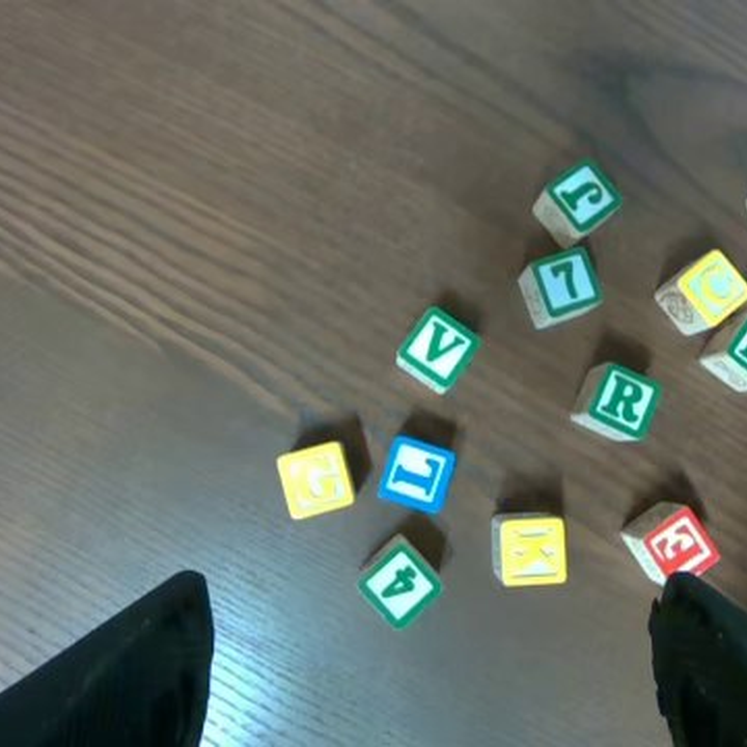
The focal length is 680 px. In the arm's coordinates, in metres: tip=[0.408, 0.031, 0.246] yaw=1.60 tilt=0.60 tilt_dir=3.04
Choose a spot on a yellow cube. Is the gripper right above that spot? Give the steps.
Yellow cube: pixel (314, 469)
Spot straight below the gripper: (379, 506)
Gap right in the image ≈ -0.031 m
Gap up in the image ≈ 0.019 m
Image right, in the arm's axes = (cos(yaw), sin(yaw)) = (cos(1.60), sin(1.60)) = (-0.029, 1.000)
Image up, in the arm's axes = (-sin(yaw), cos(yaw)) = (-1.000, -0.029)
Move = gap right × image right + gap up × image up = -0.031 × (-0.029, 1.000) + 0.019 × (-1.000, -0.029) = (-0.018, -0.032) m
Target = tip + move = (0.408, 0.031) + (-0.018, -0.032) = (0.390, -0.001) m
Distance to move = √((-0.018)² + (-0.032)²) = 0.037 m
Lined up (within 0.02 m)? 0.037 ≥ 0.02, so no
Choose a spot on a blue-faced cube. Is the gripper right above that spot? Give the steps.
Blue-faced cube: pixel (420, 463)
Spot straight below the gripper: (379, 506)
Gap right in the image ≈ 0.018 m
Gap up in the image ≈ 0.021 m
Image right, in the arm's axes = (cos(yaw), sin(yaw)) = (cos(1.60), sin(1.60)) = (-0.029, 1.000)
Image up, in the arm's axes = (-sin(yaw), cos(yaw)) = (-1.000, -0.029)
Move = gap right × image right + gap up × image up = 0.018 × (-0.029, 1.000) + 0.021 × (-1.000, -0.029) = (-0.022, 0.017) m
Target = tip + move = (0.408, 0.031) + (-0.022, 0.017) = (0.386, 0.048) m
Distance to move = √((-0.022)² + 0.017²) = 0.028 m
Lined up (within 0.02 m)? 0.028 ≥ 0.02, so no
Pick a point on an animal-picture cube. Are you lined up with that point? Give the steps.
Animal-picture cube: pixel (702, 297)
Spot straight below the gripper: (379, 506)
Gap right in the image ≈ 0.158 m
Gap up in the image ≈ 0.105 m
Image right, in the arm's axes = (cos(yaw), sin(yaw)) = (cos(1.60), sin(1.60)) = (-0.029, 1.000)
Image up, in the arm's axes = (-sin(yaw), cos(yaw)) = (-1.000, -0.029)
Move = gap right × image right + gap up × image up = 0.158 × (-0.029, 1.000) + 0.105 × (-1.000, -0.029) = (-0.110, 0.155) m
Target = tip + move = (0.408, 0.031) + (-0.110, 0.155) = (0.298, 0.186) m
Distance to move = √((-0.110)² + 0.155²) = 0.190 m
Lined up (within 0.02 m)? 0.190 ≥ 0.02, so no
